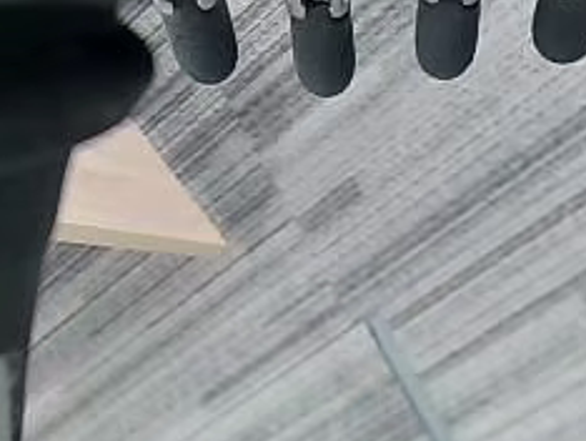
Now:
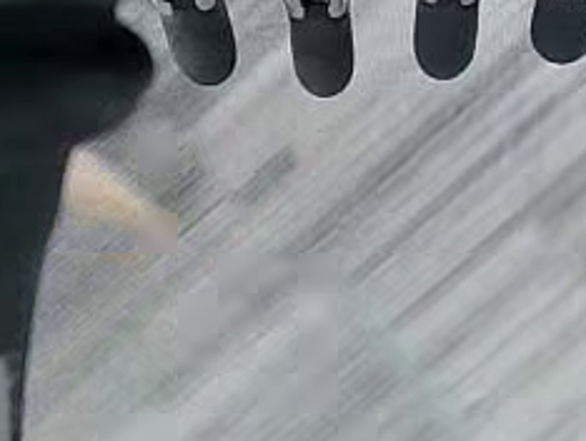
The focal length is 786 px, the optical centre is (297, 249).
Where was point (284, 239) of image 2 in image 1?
[333, 271]
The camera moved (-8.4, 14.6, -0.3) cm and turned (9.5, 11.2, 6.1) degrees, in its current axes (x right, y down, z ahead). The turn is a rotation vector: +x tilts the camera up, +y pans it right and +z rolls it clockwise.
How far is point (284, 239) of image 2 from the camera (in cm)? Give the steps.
Same point in image 1: (333, 271)
Lens distortion: small
Corrected for the turn = (333, 271) rotated by (-9.5, -11.2, -6.1) degrees = (187, 409)
Disparity in y = 409 − 239 = 170 px
Pixels from centre = 409 − 249 = 160 px
Depth = (focal length × move down − pixels from centre × move ahead) ÷ disparity = (786 × 14.6 − 160 × (-0.3)) ÷ 170 = (11475.6 − (-48)) ÷ 170 = 11523.6 ÷ 170 = 67.8 cm
